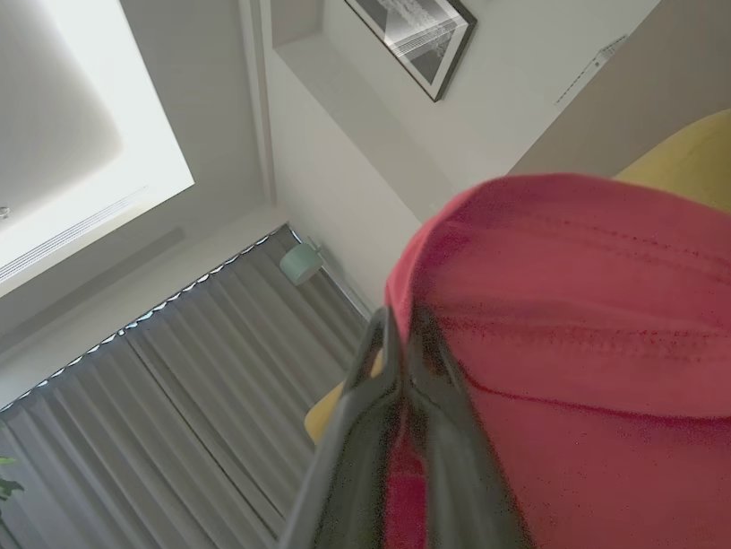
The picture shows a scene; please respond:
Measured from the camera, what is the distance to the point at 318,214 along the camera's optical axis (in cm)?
307.4

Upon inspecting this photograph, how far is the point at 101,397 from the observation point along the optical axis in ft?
10.651

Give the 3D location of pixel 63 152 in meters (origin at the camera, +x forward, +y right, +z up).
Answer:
(2.305, -1.520, 0.616)

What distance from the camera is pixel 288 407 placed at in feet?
11.314

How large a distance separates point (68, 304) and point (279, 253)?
154.6 cm

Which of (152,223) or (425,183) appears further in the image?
(152,223)

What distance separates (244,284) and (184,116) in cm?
150.5

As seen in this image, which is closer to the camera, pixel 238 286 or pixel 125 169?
pixel 125 169

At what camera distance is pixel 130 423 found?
3.225 meters

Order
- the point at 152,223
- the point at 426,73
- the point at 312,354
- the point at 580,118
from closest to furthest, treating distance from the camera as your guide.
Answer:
the point at 580,118 → the point at 426,73 → the point at 152,223 → the point at 312,354

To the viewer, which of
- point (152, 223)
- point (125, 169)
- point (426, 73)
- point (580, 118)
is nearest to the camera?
point (580, 118)

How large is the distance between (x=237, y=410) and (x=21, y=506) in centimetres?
148.5

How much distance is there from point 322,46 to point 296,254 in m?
1.566

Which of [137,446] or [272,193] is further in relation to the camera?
[272,193]

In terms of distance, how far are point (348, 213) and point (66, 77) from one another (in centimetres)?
145.6

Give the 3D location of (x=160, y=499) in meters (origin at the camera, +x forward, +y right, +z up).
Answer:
(3.110, -1.432, -1.578)

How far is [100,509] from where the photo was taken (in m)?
3.033

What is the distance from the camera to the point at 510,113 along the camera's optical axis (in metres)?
1.581

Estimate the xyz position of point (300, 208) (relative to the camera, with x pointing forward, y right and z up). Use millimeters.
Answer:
(3306, -472, 485)

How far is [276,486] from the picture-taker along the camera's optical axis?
3254 mm

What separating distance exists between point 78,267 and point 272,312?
1356 mm

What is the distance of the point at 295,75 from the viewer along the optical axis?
211.5 centimetres

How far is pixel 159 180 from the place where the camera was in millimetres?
2920
